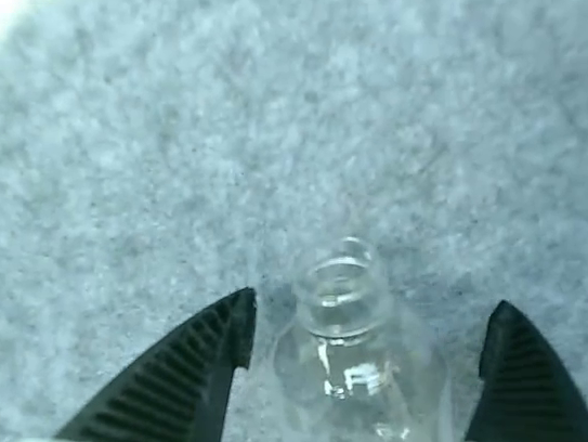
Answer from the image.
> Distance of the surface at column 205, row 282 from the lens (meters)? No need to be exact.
0.13
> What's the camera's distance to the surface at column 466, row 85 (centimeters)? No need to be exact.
10
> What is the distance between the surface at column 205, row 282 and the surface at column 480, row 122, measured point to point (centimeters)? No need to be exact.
8
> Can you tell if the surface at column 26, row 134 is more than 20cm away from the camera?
nope
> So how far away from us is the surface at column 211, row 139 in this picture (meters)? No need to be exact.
0.11
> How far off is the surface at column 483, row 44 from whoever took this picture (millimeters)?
98
